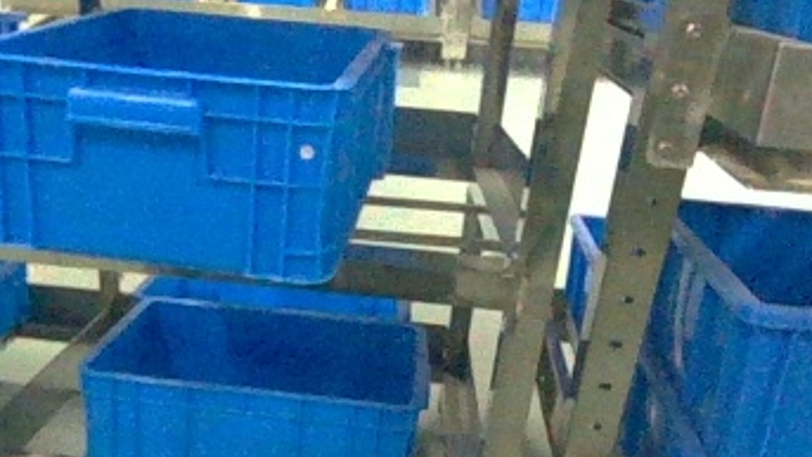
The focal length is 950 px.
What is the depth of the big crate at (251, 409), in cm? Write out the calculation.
True span: about 40.7 cm
Endpoints: (83, 392), (415, 427)
Span in the image = sqrt((415 - 83)^2 + (427 - 392)^2) = 334 px
Distance from the camera = focal length * true span / span in the image = 950 * 40.7 / 334 = 115.8 cm
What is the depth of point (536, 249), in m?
0.853
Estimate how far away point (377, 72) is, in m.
0.896
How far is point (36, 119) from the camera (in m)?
0.766
